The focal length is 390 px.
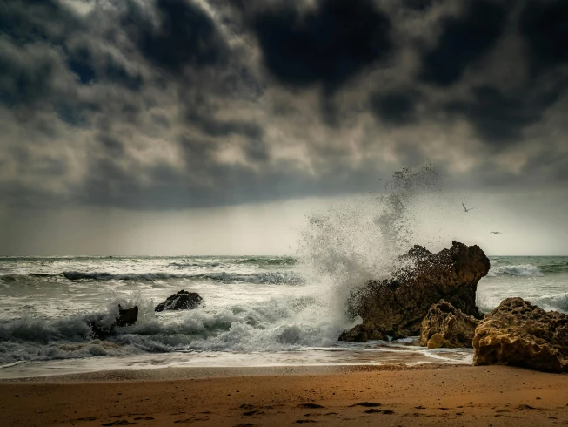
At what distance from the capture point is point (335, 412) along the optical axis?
369 cm

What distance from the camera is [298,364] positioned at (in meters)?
7.02

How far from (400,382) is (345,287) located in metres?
5.57

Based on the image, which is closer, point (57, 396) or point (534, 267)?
point (57, 396)

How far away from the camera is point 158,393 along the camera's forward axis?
5.09 metres

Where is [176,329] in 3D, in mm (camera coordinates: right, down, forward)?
(-2609, 2850, 9850)

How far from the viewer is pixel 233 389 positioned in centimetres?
506

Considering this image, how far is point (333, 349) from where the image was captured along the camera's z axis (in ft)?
28.1

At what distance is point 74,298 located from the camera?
16.6m

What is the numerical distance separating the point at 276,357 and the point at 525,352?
4428 mm

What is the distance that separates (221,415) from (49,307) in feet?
40.6

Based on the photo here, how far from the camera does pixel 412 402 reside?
391cm

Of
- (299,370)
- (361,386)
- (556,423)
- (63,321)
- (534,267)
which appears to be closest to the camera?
(556,423)

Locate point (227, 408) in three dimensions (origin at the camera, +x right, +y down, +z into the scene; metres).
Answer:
(-0.57, 2.01, 4.12)

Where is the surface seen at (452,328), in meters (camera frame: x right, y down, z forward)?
(3.53, 2.40, 7.97)

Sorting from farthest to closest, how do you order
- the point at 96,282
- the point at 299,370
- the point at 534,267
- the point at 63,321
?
the point at 534,267 → the point at 96,282 → the point at 63,321 → the point at 299,370

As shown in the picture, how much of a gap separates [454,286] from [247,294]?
1154 centimetres

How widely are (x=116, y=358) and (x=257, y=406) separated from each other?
16.1 feet

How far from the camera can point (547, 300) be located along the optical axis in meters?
14.7

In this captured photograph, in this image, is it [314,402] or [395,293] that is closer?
[314,402]

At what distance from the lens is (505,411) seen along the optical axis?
3.48m

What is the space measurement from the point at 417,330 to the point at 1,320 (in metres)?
9.81

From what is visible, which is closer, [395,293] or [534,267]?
[395,293]
